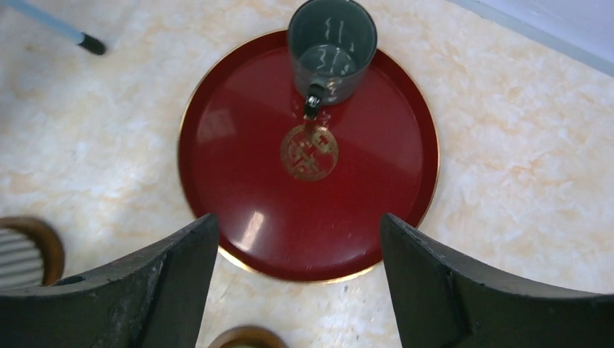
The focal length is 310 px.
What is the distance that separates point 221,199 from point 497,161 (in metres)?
0.345

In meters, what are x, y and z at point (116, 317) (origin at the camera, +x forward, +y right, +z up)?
(0.066, -0.040, -0.030)

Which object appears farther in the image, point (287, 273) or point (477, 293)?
point (287, 273)

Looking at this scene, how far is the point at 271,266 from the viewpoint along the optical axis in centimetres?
35.7

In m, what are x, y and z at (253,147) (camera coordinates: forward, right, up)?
(0.379, -0.066, 0.034)

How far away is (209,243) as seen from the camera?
12.8 centimetres

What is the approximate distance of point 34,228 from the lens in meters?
0.350

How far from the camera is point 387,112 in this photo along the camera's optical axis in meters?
0.392

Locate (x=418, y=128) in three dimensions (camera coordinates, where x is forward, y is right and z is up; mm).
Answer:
(390, 139, 59)

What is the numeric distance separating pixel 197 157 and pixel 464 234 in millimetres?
336

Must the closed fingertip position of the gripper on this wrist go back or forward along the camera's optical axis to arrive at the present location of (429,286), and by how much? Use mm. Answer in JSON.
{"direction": "back", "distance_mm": 60}

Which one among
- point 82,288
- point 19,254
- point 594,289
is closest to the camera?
point 82,288

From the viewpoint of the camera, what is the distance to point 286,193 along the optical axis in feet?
1.224

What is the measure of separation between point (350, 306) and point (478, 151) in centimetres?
24.9

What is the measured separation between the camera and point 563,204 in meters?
0.388

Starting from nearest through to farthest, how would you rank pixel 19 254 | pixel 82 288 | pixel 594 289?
pixel 82 288 < pixel 19 254 < pixel 594 289

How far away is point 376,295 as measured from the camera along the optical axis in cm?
36.5

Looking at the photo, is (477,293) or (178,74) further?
(178,74)

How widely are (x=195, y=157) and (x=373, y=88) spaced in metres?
0.235

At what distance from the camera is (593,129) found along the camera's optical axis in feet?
1.322

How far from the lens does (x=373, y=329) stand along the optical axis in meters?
0.359

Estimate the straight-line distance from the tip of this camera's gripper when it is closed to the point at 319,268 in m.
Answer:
0.230

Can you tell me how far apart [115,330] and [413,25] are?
45.7 centimetres

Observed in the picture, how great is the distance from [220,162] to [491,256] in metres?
0.346

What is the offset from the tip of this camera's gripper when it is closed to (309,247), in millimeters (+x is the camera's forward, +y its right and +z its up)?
(216, 7, -63)

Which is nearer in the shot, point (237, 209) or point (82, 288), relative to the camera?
point (82, 288)

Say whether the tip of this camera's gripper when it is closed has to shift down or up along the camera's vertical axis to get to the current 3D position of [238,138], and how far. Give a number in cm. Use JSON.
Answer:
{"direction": "up", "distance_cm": 6.6}
